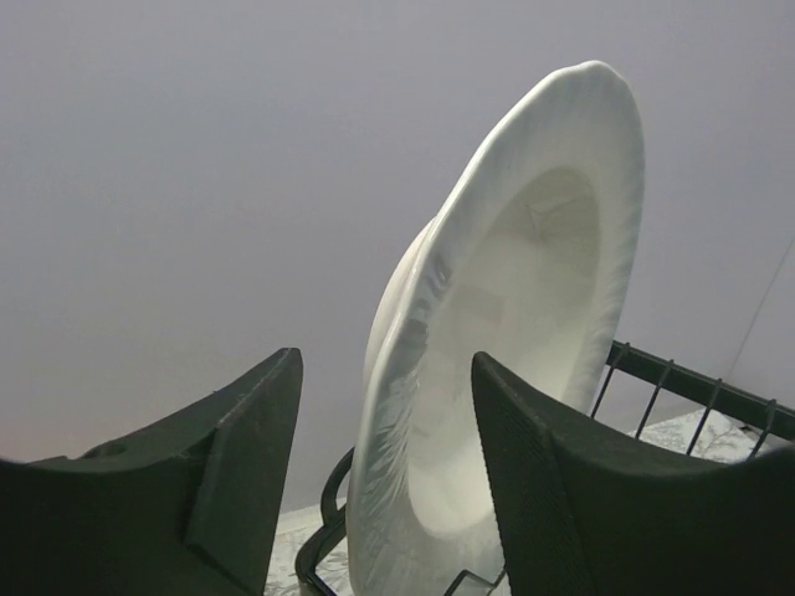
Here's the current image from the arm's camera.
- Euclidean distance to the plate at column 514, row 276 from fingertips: 0.080 m
